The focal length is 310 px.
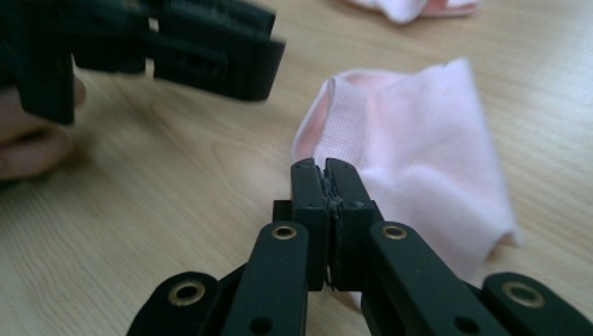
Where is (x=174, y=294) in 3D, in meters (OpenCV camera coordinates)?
(-0.022, 0.023, 0.055)

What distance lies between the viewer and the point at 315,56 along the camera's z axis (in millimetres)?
192

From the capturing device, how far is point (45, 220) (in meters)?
0.146

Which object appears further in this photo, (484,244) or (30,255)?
(30,255)

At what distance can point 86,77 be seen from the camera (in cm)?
20.7

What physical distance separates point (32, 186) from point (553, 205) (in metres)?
0.246

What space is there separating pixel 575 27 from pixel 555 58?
0.034 m

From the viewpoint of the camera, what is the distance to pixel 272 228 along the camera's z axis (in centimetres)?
7.2

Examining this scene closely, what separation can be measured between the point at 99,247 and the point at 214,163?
0.207 feet

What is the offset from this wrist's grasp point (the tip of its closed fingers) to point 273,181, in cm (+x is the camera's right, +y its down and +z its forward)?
(-2.0, 0.0, 3.2)

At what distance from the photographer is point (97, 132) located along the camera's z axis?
0.578 feet

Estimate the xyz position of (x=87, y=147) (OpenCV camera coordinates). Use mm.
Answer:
(-117, -11, 170)

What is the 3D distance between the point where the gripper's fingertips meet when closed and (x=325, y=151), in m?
0.013

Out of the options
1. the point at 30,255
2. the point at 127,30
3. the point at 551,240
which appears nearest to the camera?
the point at 127,30

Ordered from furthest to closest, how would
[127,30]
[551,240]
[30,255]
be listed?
1. [30,255]
2. [551,240]
3. [127,30]

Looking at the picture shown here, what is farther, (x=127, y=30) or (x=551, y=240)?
(x=551, y=240)

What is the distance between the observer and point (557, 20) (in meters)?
0.187

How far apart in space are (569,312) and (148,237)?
0.460ft

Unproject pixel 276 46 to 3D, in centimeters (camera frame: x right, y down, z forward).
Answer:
(-0.7, -4.0, 10.1)

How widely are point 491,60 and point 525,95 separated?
30 millimetres

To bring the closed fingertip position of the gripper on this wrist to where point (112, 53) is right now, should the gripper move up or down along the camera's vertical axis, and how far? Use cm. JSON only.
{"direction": "up", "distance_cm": 3.5}

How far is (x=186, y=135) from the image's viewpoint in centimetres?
16.7

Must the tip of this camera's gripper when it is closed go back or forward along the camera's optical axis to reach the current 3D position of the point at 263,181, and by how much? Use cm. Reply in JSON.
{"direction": "forward", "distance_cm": 3.3}

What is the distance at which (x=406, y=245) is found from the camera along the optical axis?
6.7cm

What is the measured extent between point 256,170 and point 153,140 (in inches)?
2.54

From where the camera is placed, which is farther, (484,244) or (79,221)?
(79,221)

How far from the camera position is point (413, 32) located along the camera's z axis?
19.5cm
